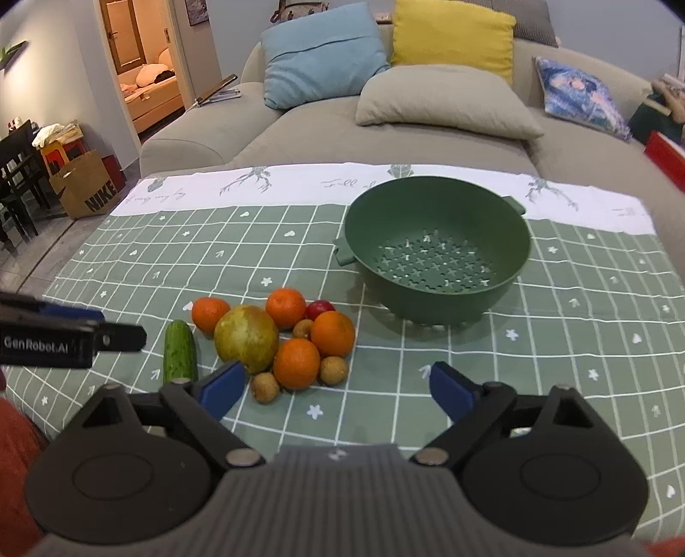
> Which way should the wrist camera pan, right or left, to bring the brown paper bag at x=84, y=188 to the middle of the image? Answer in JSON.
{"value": "left"}
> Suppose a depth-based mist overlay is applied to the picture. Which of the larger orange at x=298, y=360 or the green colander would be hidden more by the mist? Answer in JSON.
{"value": "the green colander"}
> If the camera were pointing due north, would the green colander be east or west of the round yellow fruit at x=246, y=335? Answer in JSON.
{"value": "east"}
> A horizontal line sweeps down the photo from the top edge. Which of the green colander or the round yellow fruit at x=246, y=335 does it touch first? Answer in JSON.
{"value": "the green colander"}
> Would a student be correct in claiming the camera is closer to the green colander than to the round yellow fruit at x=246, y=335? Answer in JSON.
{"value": "no"}
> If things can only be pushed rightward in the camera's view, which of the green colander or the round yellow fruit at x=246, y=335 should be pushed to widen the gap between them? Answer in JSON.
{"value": "the green colander"}
